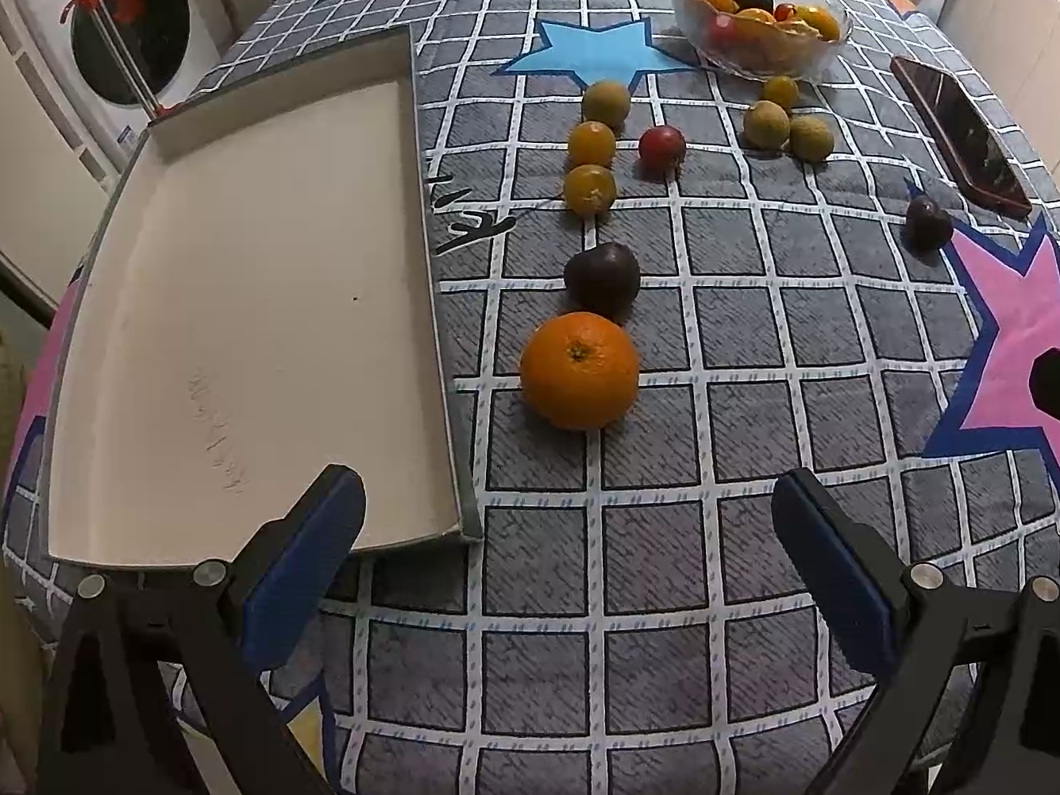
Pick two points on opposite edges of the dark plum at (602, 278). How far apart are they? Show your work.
Actual size ≈ 2.9 cm
Opposite edges: (565, 266), (639, 290)
Apparent size = sqrt((639 - 565)^2 + (290 - 266)^2) = 78 px
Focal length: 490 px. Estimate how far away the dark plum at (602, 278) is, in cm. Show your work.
Depth = focal length * actual size / apparent size = 490 * 2.9 / 78 = 18.2 cm
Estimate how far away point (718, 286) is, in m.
0.20
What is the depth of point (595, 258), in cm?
17.8
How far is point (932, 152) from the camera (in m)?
0.25
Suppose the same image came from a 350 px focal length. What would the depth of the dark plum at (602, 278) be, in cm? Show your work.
Depth = focal length * actual size / apparent size = 350 * 2.9 / 78 = 13.0 cm
